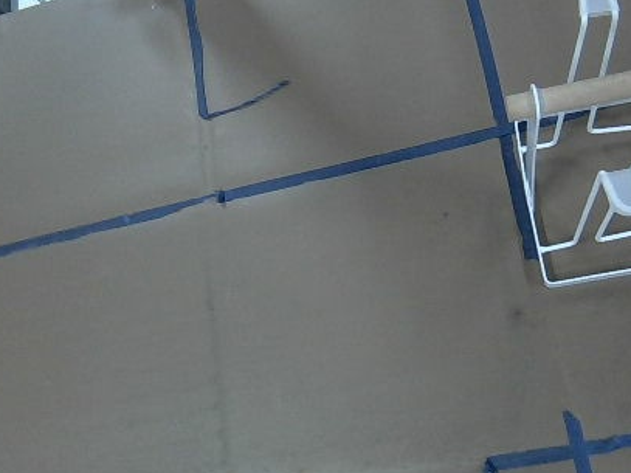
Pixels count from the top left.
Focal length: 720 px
**Need the farther of pixel (214, 405) and pixel (22, 103) from the camera.
[1] pixel (22, 103)
[2] pixel (214, 405)**
[1]

**How far is pixel (253, 469) from where the picture was taken?
[1] 29 cm
[2] 15 cm
[3] 100 cm
[4] 54 cm**
[4]

**how far pixel (6, 27) from pixel (22, 103)
[1] 4 cm
[2] 9 cm
[3] 2 cm**
[2]

**Tell me the distance between pixel (591, 428) and pixel (214, 405).
[1] 71 cm
[2] 44 cm
[3] 17 cm
[4] 28 cm**
[4]

